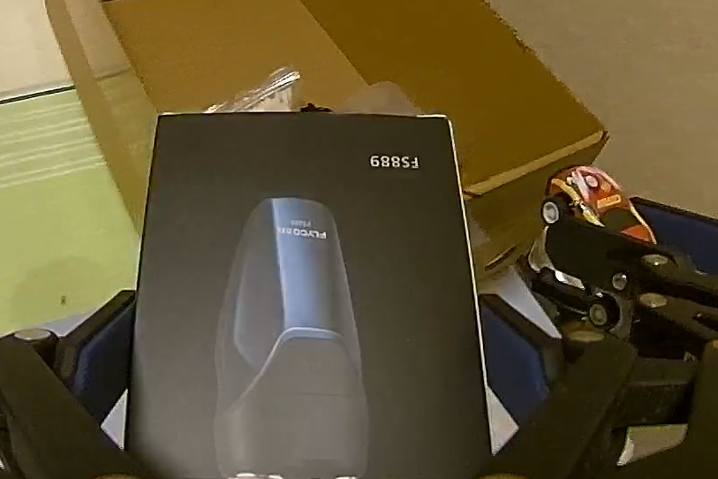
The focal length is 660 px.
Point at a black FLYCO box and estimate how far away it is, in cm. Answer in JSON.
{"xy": [307, 335], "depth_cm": 13.2}
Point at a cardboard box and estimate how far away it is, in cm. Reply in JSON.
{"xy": [160, 12], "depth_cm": 50.7}
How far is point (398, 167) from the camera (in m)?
0.159
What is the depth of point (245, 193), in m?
0.153
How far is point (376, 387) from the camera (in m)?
0.129
